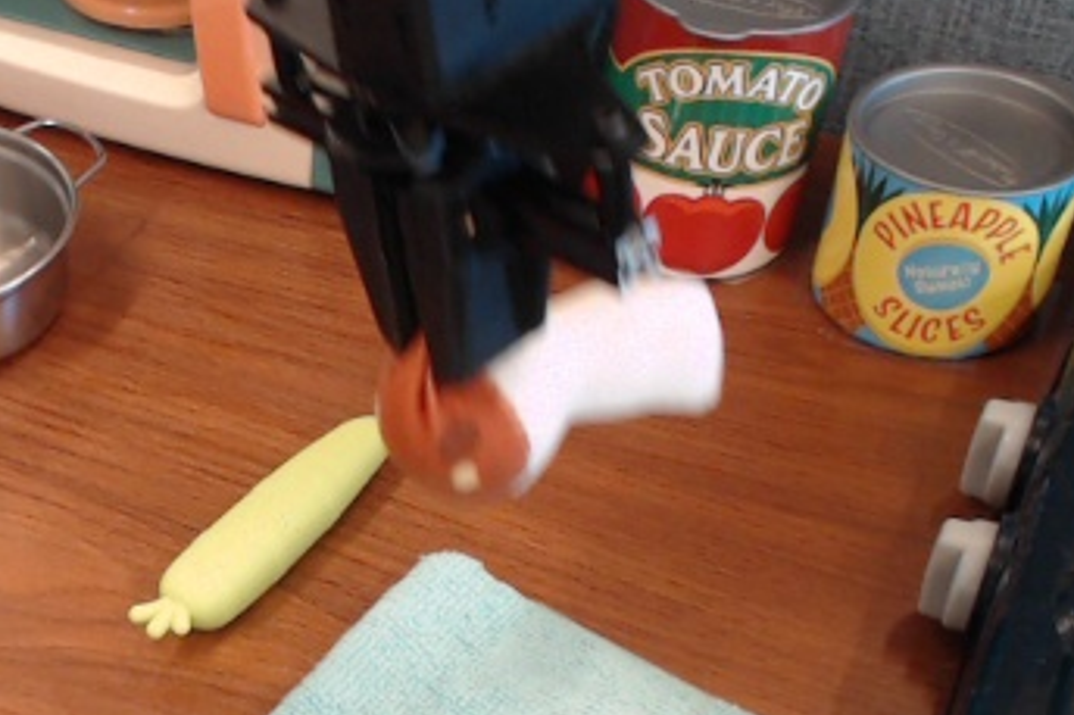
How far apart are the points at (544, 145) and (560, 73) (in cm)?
2.1
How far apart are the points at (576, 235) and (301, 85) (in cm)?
8.1
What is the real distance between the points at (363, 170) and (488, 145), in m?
0.027
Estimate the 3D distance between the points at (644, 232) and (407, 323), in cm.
6.9
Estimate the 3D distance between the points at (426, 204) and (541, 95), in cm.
3.0
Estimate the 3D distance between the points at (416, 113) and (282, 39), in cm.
5.4
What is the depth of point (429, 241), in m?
0.355
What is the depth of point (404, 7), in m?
0.324
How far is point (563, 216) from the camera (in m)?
0.335
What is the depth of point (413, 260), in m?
0.379
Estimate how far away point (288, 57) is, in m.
0.383
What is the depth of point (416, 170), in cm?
36.3
